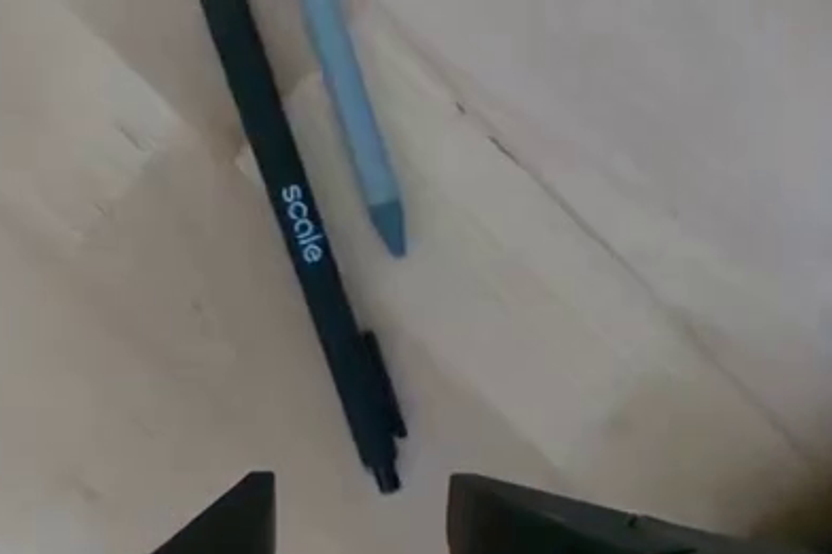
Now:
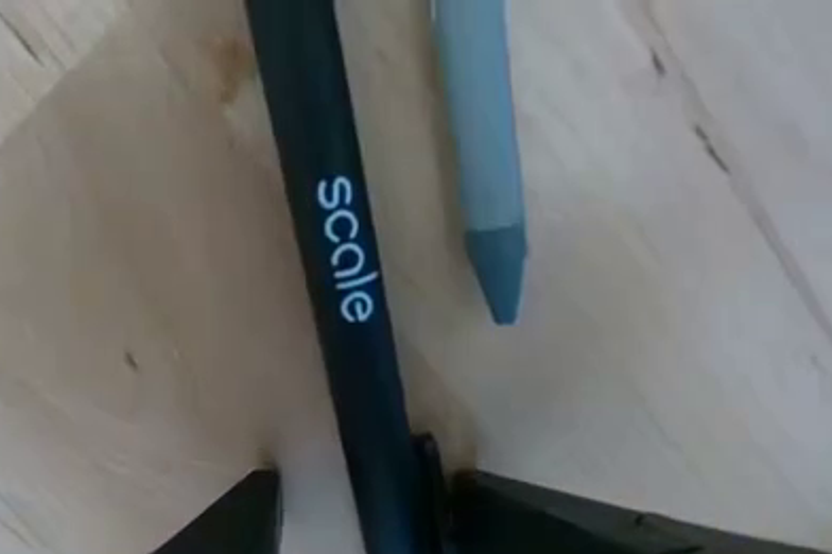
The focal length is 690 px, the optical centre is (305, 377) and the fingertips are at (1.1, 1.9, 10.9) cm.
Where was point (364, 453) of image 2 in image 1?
[326, 338]
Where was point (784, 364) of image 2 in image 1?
[586, 272]
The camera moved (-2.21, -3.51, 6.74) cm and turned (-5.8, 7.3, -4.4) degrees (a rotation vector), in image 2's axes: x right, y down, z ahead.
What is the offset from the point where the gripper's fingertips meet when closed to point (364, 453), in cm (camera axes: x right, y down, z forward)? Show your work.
Match in image 1: (326, 338)
Lens distortion: small
Corrected for the turn = (326, 338) rotated by (5.8, -7.3, 4.4) degrees = (243, 265)
Parallax in y = 265 - 453 = -188 px
Pixels from centre = 265 - 377 = -112 px
Depth = (focal length * move down - pixels from centre * move ahead) / parallax = (690 * (-3.51) - (-112) * 6.74) / (-188) = (-2421.9 - (-754.88)) / (-188) = -1667.02 / (-188) = 8.9 cm
Right of the camera = (x - centre x) * depth / focal length = (364 - 305) * 8.9 / 690 = 0.8 cm
Down from the camera = (y - centre y) * depth / focal length = (453 - 377) * 8.9 / 690 = 1.0 cm
From the fingertips = (right, down, depth) - fingertips = (0.8, 1.0, 8.9) - (1.1, 1.9, 10.9) = (-0.3, -0.9, -2.0) cm
If I closed now, would that point be between the fingertips? maybe
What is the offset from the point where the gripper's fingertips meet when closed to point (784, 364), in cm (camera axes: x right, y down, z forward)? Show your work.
Match in image 1: (586, 272)
Lens distortion: small
Corrected for the turn = (586, 272) rotated by (5.8, -7.3, 4.4) degrees = (502, 224)
Parallax in x = 502 - 784 = -282 px
Pixels from centre = 502 - 305 = 197 px
Depth = (focal length * move right - pixels from centre * move ahead) / parallax = (690 * (-2.21) - 197 * 6.74) / (-282) = (-1524.9 - 1327.78) / (-282) = -2852.68 / (-282) = 10.1 cm
Right of the camera = (x - centre x) * depth / focal length = (784 - 305) * 10.1 / 690 = 7.0 cm
Down from the camera = (y - centre y) * depth / focal length = (364 - 377) * 10.1 / 690 = -0.2 cm
From the fingertips = (right, down, depth) - fingertips = (7.0, -0.2, 10.1) - (1.1, 1.9, 10.9) = (5.9, -2.1, -0.8) cm
If I closed now, would that point be between the fingertips? no
